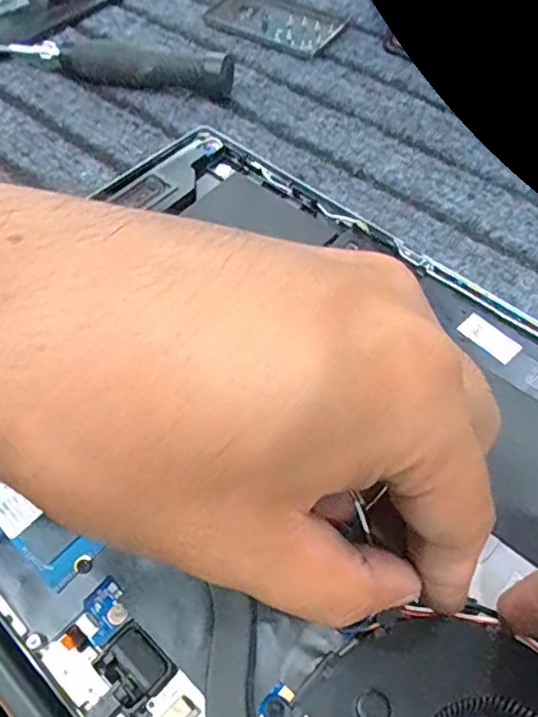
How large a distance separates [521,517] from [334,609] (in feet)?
0.294

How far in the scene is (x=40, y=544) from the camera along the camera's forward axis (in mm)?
179

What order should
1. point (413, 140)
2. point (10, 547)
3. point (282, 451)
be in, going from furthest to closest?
point (413, 140) → point (10, 547) → point (282, 451)

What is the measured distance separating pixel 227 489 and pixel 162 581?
92 mm

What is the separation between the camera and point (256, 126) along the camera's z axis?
315mm

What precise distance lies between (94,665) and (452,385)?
131 mm

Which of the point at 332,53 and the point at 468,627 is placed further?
the point at 332,53

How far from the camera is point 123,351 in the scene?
90mm

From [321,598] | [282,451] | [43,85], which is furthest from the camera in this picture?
[43,85]

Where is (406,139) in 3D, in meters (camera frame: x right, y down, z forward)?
(0.070, -0.111, 0.304)

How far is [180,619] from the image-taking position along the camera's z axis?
0.554ft

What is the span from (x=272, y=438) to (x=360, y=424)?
0.047 feet

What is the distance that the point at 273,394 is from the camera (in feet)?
0.301

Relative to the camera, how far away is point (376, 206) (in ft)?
0.914

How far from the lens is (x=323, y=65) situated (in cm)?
34.2

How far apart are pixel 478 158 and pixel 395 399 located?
0.788ft

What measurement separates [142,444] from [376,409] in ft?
0.124

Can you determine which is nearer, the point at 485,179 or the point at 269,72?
the point at 485,179

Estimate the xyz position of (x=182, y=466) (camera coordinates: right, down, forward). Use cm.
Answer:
(-1.4, 1.7, 9.4)

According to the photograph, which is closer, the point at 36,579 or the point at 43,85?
the point at 36,579

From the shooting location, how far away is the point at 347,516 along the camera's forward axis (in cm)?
15.7

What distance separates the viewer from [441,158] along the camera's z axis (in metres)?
0.296

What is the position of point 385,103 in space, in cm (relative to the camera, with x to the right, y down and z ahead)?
(6.2, -13.5, 32.0)
